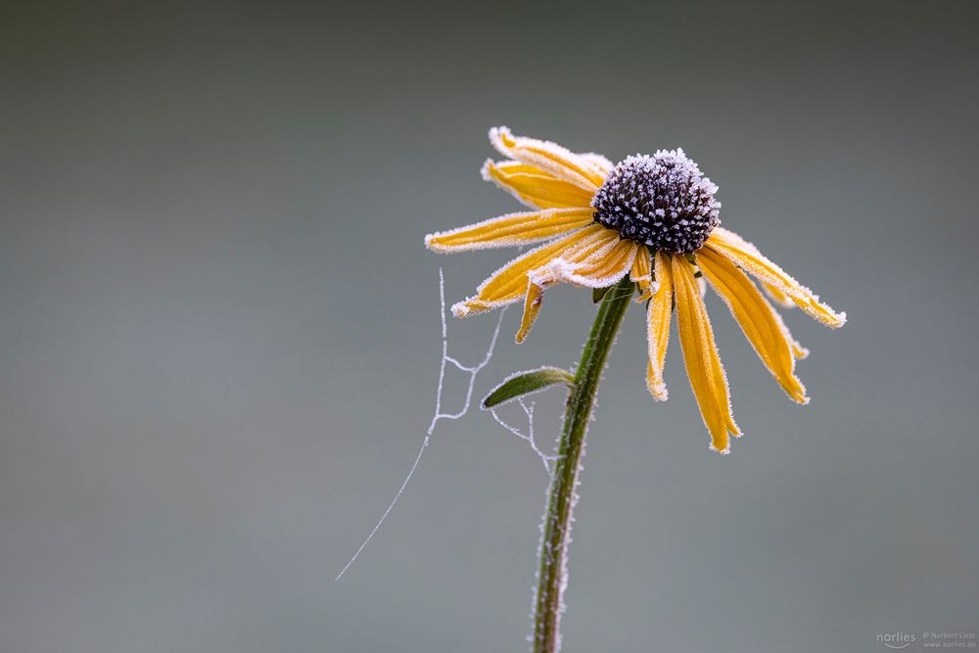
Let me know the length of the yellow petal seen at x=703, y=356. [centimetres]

around 2.5 cm

